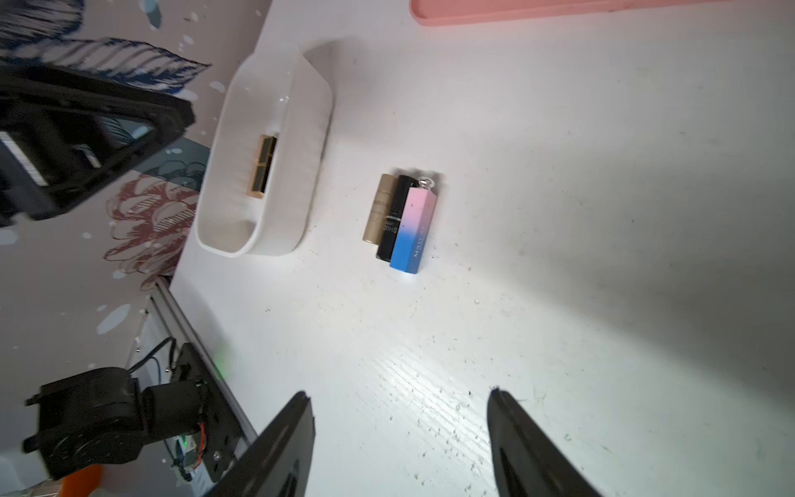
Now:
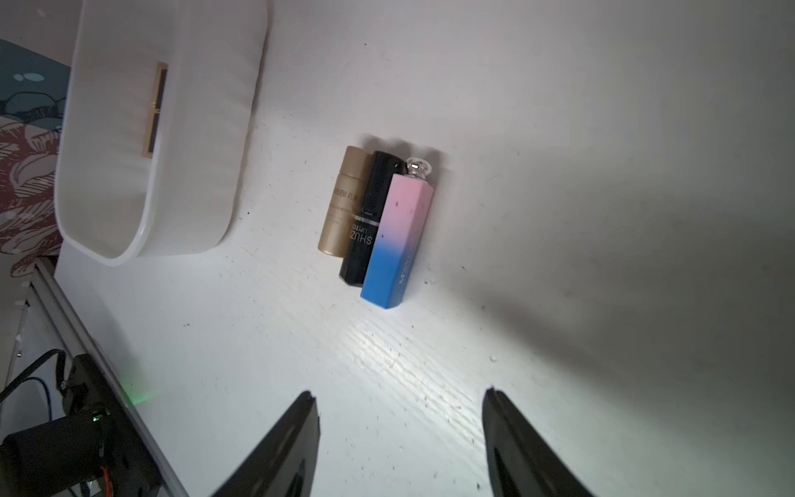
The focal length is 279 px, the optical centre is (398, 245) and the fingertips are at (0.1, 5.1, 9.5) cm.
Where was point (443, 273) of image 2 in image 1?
[443, 250]
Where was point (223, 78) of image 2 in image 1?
[303, 138]
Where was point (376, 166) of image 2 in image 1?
[399, 184]
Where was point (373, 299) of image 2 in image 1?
[397, 267]
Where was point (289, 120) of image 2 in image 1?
[345, 163]
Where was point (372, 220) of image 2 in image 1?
[397, 217]
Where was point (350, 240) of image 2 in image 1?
[383, 231]
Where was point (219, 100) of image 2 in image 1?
[301, 150]
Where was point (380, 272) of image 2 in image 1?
[401, 248]
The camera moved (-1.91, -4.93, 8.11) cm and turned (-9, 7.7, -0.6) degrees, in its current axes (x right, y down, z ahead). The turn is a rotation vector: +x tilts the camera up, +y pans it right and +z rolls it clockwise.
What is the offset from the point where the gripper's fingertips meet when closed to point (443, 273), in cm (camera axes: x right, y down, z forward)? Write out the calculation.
Same point in image 1: (443, 250)
Lens distortion: small
With the camera's turn undone = (443, 250) rotated by (9, -7.7, 0.6) degrees = (405, 206)
Disparity in y = 206 − 273 = -67 px
Pixels from centre = 206 − 245 = -39 px
Depth = (focal length × move down − pixels from centre × move ahead) ÷ disparity = (279 × (-4.93) − (-39) × 8.11) ÷ (-67) = (-1375.47 − (-316.29)) ÷ (-67) = -1059.18 ÷ (-67) = 15.8 cm
Right of the camera = (x − centre x) × depth ÷ focal length = (443 − 398) × 15.8 ÷ 279 = 2.5 cm
Down from the camera = (y − centre y) × depth ÷ focal length = (273 − 245) × 15.8 ÷ 279 = 1.6 cm
Offset = (right, down, depth) − fingertips = (2.5, 1.6, 15.8) − (0.1, 5.1, 9.5) = (2.4, -3.5, 6.3) cm
Is that point where the fingertips would close? no
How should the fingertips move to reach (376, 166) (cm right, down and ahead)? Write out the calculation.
Same point in image 1: (399, 184)
Lens distortion: small
With the camera's turn undone = (399, 184) rotated by (9, -7.7, 0.6) degrees = (361, 135)
Disparity in y = 135 − 166 = -31 px
Pixels from centre = 135 − 245 = -110 px
Depth = (focal length × move down − pixels from centre × move ahead) ÷ disparity = (279 × (-4.93) − (-110) × 8.11) ÷ (-31) = (-1375.47 − (-892.1)) ÷ (-31) = -483.37 ÷ (-31) = 15.6 cm
Right of the camera ≈ -1.3 cm
Down from the camera ≈ -4.2 cm
Offset = (right, down, depth) − fingertips = (-1.3, -4.2, 15.6) − (0.1, 5.1, 9.5) = (-1.4, -9.3, 6.1) cm
Is that point where the fingertips would close? no
